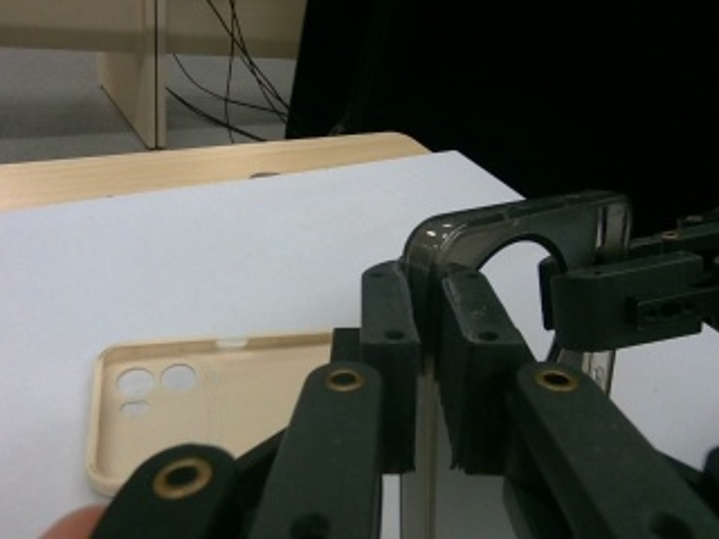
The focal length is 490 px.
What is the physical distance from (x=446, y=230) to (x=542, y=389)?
0.05 metres

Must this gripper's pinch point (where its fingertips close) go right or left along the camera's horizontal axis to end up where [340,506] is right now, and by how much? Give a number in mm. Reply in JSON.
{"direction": "left", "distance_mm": 17}

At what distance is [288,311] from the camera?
32.3 centimetres

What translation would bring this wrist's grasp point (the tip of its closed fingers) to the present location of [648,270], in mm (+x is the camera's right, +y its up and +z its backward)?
(63, 6, -15)

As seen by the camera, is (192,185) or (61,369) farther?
(192,185)

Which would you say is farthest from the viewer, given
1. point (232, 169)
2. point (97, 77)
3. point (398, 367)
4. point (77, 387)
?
point (97, 77)

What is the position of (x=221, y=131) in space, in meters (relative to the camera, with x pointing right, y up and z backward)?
(-0.528, 0.531, -1.882)

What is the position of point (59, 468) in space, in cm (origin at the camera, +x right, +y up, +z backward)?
(-13.0, -8.6, -21.4)

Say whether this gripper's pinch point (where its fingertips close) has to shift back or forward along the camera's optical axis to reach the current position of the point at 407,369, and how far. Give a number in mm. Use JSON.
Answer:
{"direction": "back", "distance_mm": 35}

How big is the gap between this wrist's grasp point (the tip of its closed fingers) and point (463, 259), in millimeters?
13

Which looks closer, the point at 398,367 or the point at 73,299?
the point at 398,367

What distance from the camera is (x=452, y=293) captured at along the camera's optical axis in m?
0.09

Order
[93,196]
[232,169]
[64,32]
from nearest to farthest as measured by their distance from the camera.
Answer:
[93,196] → [232,169] → [64,32]

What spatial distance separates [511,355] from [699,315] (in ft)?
0.28

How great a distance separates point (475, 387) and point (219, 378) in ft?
0.72

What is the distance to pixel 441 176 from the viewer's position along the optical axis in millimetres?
536

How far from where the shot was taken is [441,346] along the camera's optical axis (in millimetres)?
95

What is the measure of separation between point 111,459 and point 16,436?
0.04 m

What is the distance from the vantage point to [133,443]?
23.0cm

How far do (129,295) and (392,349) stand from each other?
26.7 centimetres

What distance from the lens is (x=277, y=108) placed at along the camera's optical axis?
2112mm

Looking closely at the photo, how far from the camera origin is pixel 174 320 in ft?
0.97

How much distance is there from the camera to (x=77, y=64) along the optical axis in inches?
82.90

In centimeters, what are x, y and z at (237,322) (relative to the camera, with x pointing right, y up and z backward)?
(-7.5, -3.3, -30.4)

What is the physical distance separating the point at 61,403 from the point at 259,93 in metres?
2.12

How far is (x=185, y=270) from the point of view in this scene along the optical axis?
32.9 centimetres

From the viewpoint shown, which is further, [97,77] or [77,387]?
[97,77]
